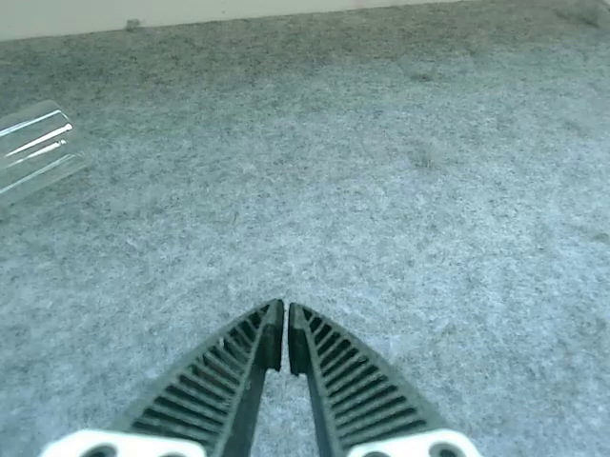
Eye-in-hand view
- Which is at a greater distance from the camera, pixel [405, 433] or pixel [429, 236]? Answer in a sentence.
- In terms of distance to the camera, between pixel [405, 433] and pixel [429, 236] the larger belongs to pixel [429, 236].
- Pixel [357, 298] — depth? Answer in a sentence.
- Seen from the camera, pixel [357, 298] lies at a depth of 0.207 meters.
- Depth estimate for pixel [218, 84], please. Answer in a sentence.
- The image puts pixel [218, 84] at a depth of 0.319 meters.
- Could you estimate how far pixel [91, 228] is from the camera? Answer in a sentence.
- Relative to the camera, pixel [91, 228] sits at a depth of 0.229 meters.
